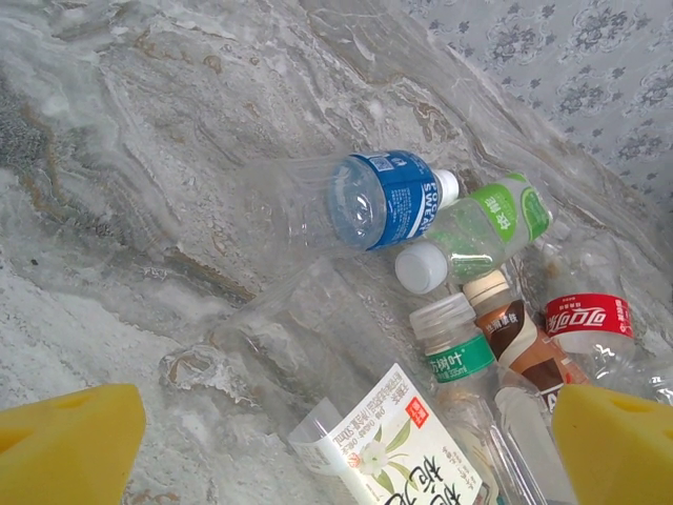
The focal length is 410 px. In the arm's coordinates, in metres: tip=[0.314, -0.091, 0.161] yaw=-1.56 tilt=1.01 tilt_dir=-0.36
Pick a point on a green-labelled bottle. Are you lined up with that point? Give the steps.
Green-labelled bottle: pixel (493, 219)
Going straight down, the gripper lands at: (204, 436)
Offset right in the image ≈ 0.167 m
Offset up in the image ≈ 0.142 m
Image right, in the arm's axes = (cos(yaw), sin(yaw)) = (cos(-1.56), sin(-1.56)) = (0.011, -1.000)
Image up, in the arm's axes = (-sin(yaw), cos(yaw)) = (1.000, 0.011)
Move = offset right × image right + offset up × image up = 0.167 × (0.011, -1.000) + 0.142 × (1.000, 0.011) = (0.144, -0.165) m
Goal = tip + move = (0.314, -0.091) + (0.144, -0.165) = (0.458, -0.256) m
Distance to move = √(0.144² + (-0.165)²) = 0.219 m
Lined up (within 0.02 m)? 0.219 ≥ 0.02, so no
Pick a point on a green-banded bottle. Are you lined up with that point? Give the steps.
Green-banded bottle: pixel (454, 352)
Going straight down, the gripper lands at: (204, 436)
Offset right in the image ≈ 0.134 m
Offset up in the image ≈ 0.048 m
Image right, in the arm's axes = (cos(yaw), sin(yaw)) = (cos(-1.56), sin(-1.56)) = (0.011, -1.000)
Image up, in the arm's axes = (-sin(yaw), cos(yaw)) = (1.000, 0.011)
Move = offset right × image right + offset up × image up = 0.134 × (0.011, -1.000) + 0.048 × (1.000, 0.011) = (0.049, -0.133) m
Goal = tip + move = (0.314, -0.091) + (0.049, -0.133) = (0.363, -0.224) m
Distance to move = √(0.049² + (-0.133)²) = 0.142 m
Lined up (within 0.02 m)? 0.142 ≥ 0.02, so no
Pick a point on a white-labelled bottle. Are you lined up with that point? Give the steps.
White-labelled bottle: pixel (394, 459)
Going straight down, the gripper lands at: (204, 436)
Offset right in the image ≈ 0.081 m
Offset up in the image ≈ -0.010 m
Image right, in the arm's axes = (cos(yaw), sin(yaw)) = (cos(-1.56), sin(-1.56)) = (0.011, -1.000)
Image up, in the arm's axes = (-sin(yaw), cos(yaw)) = (1.000, 0.011)
Move = offset right × image right + offset up × image up = 0.081 × (0.011, -1.000) + (-0.010) × (1.000, 0.011) = (-0.009, -0.081) m
Goal = tip + move = (0.314, -0.091) + (-0.009, -0.081) = (0.305, -0.172) m
Distance to move = √((-0.009)² + (-0.081)²) = 0.081 m
Lined up (within 0.02 m)? 0.081 ≥ 0.02, so no
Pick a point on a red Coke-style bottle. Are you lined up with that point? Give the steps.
Red Coke-style bottle: pixel (588, 316)
Going straight down, the gripper lands at: (204, 436)
Offset right in the image ≈ 0.268 m
Offset up in the image ≈ 0.089 m
Image right, in the arm's axes = (cos(yaw), sin(yaw)) = (cos(-1.56), sin(-1.56)) = (0.011, -1.000)
Image up, in the arm's axes = (-sin(yaw), cos(yaw)) = (1.000, 0.011)
Move = offset right × image right + offset up × image up = 0.268 × (0.011, -1.000) + 0.089 × (1.000, 0.011) = (0.092, -0.267) m
Goal = tip + move = (0.314, -0.091) + (0.092, -0.267) = (0.406, -0.358) m
Distance to move = √(0.092² + (-0.267)²) = 0.282 m
Lined up (within 0.02 m)? 0.282 ≥ 0.02, so no
